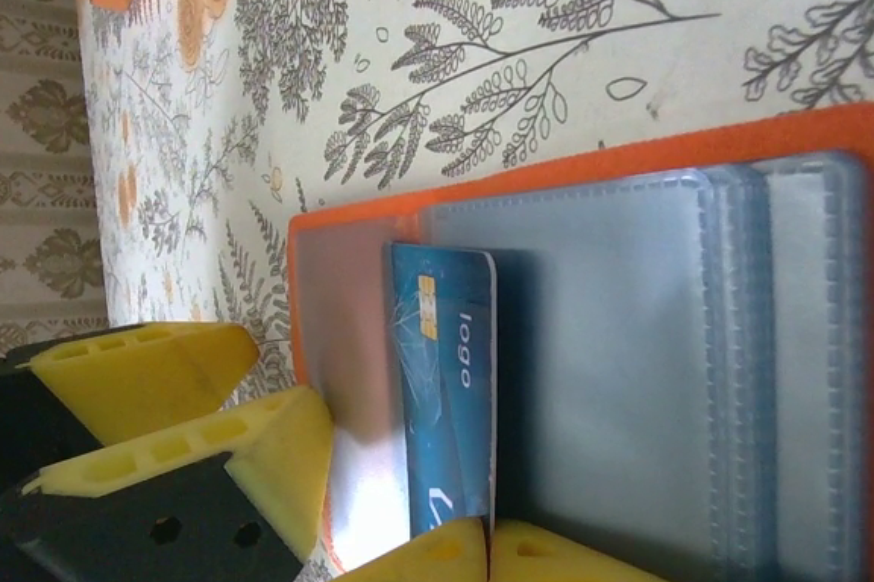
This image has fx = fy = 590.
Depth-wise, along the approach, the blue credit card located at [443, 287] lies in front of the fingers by 2 cm.
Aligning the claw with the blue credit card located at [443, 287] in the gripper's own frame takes 1 cm to the left and 4 cm up.
